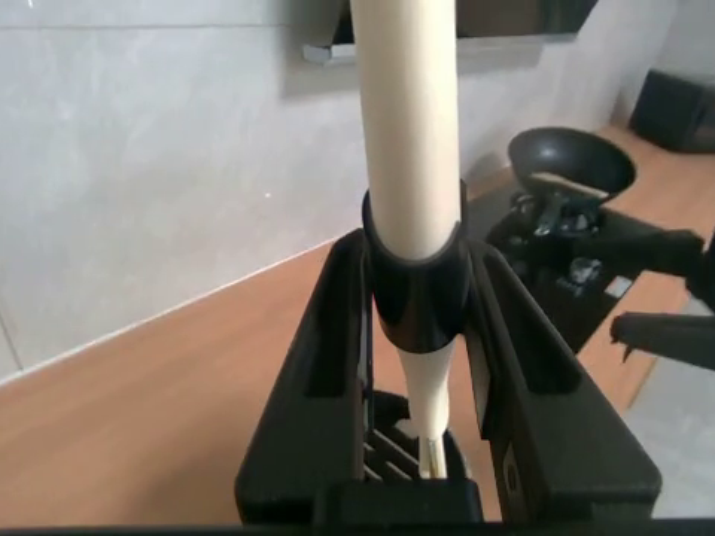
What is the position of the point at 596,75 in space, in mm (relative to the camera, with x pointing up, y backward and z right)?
(642, -1573, 795)

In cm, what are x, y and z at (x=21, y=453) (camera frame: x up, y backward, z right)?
(-20.1, -53.5, -36.4)

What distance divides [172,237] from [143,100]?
0.205m

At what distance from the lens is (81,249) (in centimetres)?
64.6

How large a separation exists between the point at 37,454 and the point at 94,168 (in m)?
0.335

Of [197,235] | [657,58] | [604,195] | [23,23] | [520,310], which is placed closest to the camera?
[520,310]

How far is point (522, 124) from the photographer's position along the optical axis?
1.329m

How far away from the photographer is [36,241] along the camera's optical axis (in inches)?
23.68

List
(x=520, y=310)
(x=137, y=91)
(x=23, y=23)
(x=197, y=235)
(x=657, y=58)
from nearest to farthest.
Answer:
(x=520, y=310)
(x=23, y=23)
(x=137, y=91)
(x=197, y=235)
(x=657, y=58)

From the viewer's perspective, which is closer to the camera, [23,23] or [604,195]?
[23,23]

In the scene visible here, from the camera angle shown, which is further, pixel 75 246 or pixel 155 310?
pixel 155 310

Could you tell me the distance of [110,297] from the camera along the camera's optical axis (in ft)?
2.323

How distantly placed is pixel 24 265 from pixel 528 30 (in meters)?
0.988

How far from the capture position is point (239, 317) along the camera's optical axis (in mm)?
774

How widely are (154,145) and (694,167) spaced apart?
5.628 feet

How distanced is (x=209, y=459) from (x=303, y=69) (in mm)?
586

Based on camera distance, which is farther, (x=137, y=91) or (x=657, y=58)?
(x=657, y=58)

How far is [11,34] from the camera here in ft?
1.618

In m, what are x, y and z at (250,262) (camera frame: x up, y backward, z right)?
(0.010, -0.892, -0.192)

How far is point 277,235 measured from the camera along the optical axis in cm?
91.4

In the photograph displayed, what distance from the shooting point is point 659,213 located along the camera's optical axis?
4.006 feet

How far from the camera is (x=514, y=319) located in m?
0.090

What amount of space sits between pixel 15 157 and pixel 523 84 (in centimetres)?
112.1
